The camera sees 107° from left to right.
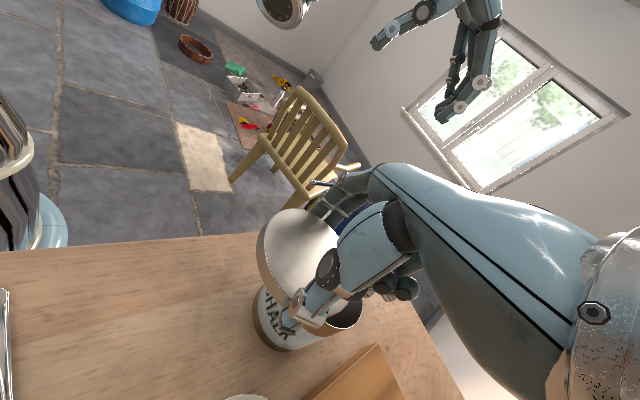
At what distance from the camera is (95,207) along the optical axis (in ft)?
3.32

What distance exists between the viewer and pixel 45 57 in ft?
4.12

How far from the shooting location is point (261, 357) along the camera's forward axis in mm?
264

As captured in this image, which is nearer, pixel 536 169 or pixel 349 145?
pixel 536 169

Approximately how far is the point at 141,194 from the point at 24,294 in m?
1.19

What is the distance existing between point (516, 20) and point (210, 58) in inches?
119.02

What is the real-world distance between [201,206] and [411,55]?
3149 millimetres

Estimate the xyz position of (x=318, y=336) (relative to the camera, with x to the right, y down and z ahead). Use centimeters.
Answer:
(-0.2, 13.9, 24.3)

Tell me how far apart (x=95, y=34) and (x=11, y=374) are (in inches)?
89.11

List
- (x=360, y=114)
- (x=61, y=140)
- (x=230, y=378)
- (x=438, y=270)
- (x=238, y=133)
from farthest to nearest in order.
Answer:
(x=360, y=114), (x=238, y=133), (x=61, y=140), (x=230, y=378), (x=438, y=270)

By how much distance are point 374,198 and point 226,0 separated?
3605 mm

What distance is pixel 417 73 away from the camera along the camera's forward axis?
3.00 metres

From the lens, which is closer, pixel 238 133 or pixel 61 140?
pixel 61 140

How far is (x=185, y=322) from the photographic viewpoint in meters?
0.24

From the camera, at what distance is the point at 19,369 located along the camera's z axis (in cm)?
16.2

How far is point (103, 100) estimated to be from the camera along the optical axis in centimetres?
133.0

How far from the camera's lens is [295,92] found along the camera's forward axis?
1.14m

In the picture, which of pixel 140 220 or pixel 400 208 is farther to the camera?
pixel 140 220

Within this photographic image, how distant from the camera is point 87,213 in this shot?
0.98 metres

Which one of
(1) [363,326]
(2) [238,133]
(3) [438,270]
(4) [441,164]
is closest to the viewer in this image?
(3) [438,270]

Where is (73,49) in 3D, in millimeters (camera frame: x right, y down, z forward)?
(-1445, -882, 1396)

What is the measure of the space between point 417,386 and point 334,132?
92.3cm

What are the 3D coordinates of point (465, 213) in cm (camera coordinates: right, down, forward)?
(4.3, 0.4, 7.0)
